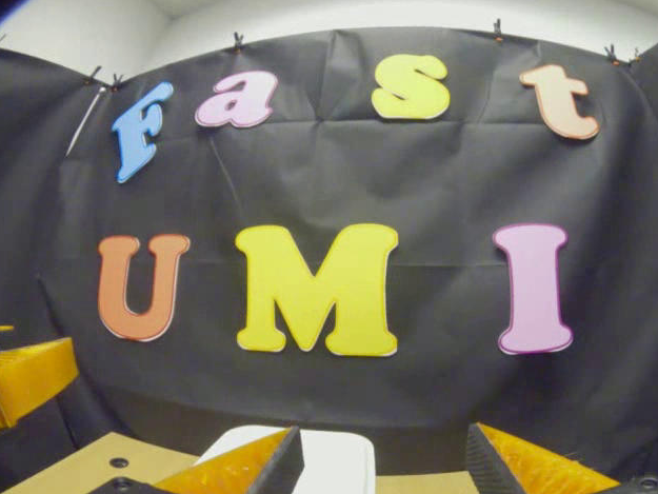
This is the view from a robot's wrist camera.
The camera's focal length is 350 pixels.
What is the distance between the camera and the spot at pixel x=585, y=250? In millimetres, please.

559 mm.

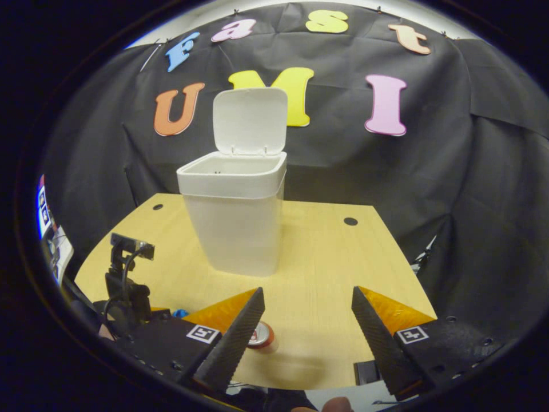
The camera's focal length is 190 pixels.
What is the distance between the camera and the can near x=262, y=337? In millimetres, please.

215 mm.

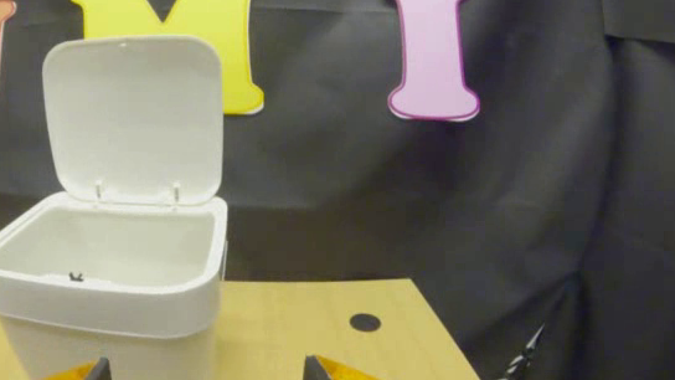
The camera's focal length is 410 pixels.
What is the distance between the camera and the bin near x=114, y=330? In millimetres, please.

230 mm.

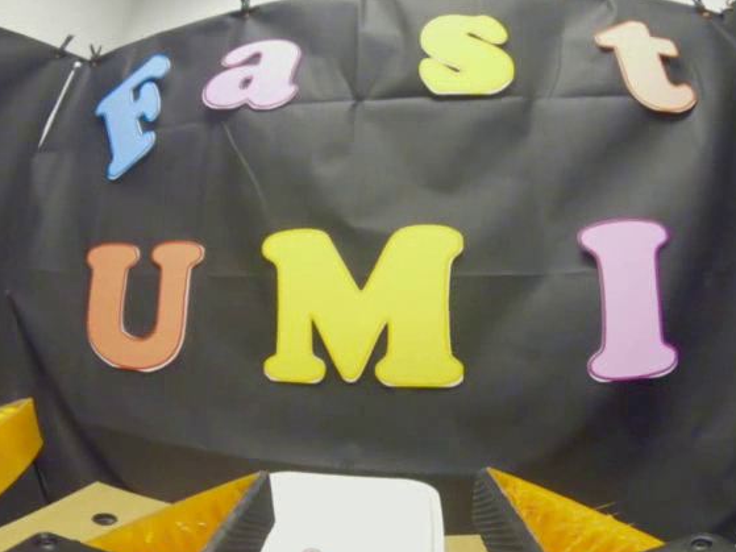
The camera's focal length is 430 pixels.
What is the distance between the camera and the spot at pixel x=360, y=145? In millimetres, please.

757 mm.

